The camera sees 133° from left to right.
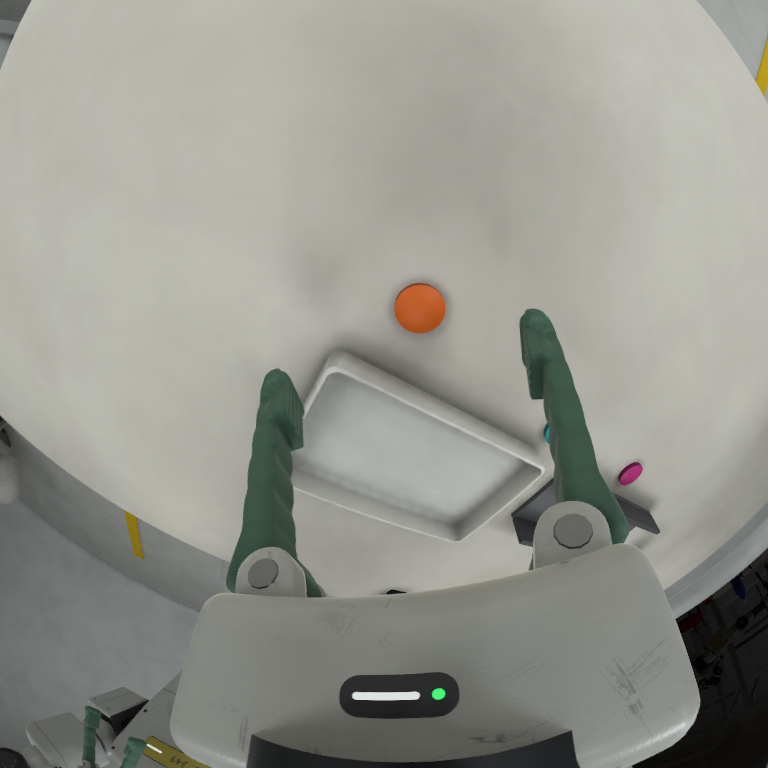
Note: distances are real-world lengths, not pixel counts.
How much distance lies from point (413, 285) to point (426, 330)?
0.034 m

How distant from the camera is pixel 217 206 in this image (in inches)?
7.45

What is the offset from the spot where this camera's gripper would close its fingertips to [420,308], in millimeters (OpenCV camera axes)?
(13, -40, 44)

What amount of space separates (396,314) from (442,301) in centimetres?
3.3

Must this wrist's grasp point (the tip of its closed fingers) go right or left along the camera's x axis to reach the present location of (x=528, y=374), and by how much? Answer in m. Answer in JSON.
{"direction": "right", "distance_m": 0.055}

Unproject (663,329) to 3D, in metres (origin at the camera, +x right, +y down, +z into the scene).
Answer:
(0.259, -0.051, 0.227)

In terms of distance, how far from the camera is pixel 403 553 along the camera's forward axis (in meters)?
0.404

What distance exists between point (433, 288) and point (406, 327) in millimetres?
34

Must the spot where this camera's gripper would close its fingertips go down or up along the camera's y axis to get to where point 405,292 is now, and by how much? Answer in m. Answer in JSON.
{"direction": "up", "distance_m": 0.051}

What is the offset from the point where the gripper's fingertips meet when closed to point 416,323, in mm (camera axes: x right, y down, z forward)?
(11, -31, 51)

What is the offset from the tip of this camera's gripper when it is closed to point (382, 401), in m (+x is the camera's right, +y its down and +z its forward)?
(-0.013, 0.025, 0.093)

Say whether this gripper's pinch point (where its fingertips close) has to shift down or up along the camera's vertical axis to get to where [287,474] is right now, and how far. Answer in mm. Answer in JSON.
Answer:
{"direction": "down", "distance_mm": 49}

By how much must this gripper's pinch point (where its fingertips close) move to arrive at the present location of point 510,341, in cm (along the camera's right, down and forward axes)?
(8.6, -2.2, 6.5)

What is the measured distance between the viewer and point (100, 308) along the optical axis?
22.6cm

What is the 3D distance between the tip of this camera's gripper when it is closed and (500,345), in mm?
105

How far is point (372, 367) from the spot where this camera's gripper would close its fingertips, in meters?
0.074

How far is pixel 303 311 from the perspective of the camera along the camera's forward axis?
232 millimetres

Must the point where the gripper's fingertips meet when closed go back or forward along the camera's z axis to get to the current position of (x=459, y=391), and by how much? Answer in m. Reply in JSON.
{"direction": "forward", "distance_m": 0.090}

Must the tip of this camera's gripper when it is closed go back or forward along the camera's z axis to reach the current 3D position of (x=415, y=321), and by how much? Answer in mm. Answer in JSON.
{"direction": "forward", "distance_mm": 49}

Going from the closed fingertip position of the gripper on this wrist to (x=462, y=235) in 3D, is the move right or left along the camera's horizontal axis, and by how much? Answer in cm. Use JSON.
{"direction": "right", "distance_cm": 4.1}
